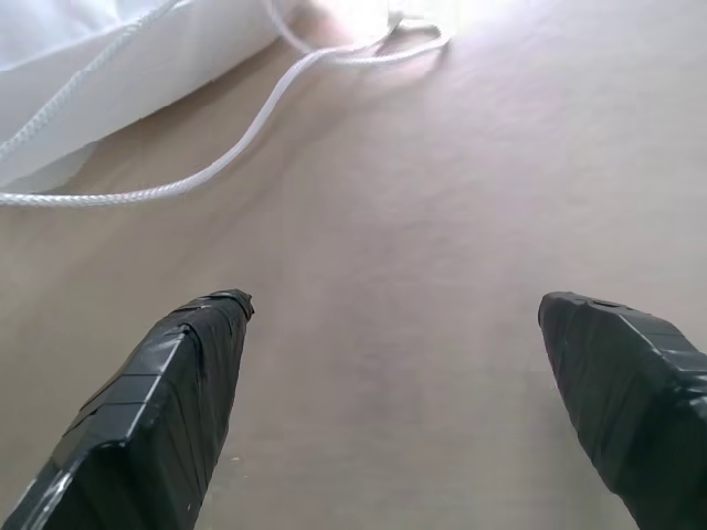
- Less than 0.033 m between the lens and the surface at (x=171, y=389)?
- no
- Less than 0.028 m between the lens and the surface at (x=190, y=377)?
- no
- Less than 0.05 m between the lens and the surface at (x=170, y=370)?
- no
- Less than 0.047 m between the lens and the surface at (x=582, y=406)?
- no
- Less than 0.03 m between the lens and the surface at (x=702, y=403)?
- no
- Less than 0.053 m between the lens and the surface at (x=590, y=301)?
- no
